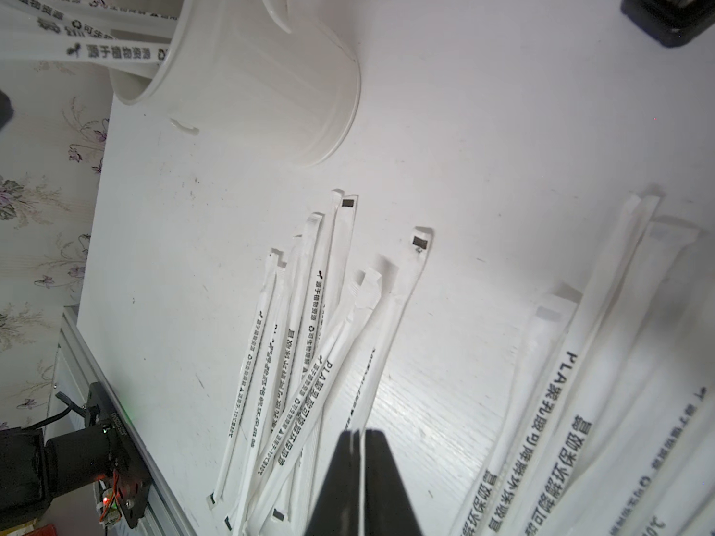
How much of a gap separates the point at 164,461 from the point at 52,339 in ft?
1.447

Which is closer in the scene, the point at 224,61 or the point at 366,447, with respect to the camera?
the point at 224,61

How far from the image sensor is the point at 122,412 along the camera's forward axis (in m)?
0.432

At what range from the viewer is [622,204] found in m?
0.139

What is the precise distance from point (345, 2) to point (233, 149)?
0.151 meters

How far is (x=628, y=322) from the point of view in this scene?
5.34 inches

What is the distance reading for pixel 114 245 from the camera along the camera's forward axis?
18.48 inches

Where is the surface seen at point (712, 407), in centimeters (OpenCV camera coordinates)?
(13.1, 4.8, 12.1)

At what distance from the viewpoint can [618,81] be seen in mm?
141

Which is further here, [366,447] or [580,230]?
[366,447]

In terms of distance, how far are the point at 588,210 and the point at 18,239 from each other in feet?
2.500

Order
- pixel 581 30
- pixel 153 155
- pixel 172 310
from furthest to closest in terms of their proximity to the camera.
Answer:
pixel 153 155
pixel 172 310
pixel 581 30

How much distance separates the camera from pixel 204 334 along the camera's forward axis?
32.4 cm

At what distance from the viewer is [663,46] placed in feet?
0.433

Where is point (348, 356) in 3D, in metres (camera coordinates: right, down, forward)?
(-0.006, 0.056, 0.221)

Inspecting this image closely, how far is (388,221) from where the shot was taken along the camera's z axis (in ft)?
0.671

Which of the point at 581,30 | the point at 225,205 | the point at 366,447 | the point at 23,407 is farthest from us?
the point at 23,407

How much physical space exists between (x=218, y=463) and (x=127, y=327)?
241 millimetres

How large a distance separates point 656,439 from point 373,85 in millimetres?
223

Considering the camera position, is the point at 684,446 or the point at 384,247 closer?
the point at 684,446

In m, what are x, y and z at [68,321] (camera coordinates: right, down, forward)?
(-0.527, 0.090, 0.583)

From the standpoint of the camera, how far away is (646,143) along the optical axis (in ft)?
0.442

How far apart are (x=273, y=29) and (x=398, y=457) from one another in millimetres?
228
